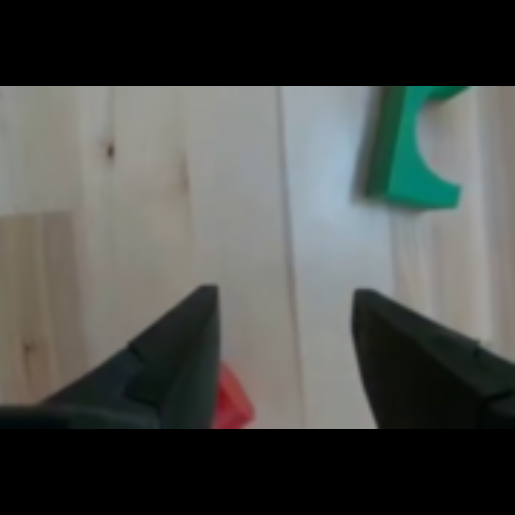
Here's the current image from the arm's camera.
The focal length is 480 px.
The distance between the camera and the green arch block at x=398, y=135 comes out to 18.4 centimetres.
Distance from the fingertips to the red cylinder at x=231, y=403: 9.2 centimetres.
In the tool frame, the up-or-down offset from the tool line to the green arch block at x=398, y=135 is 2.3 centimetres up.
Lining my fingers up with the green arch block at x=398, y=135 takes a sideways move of 4.7 centimetres to the right.
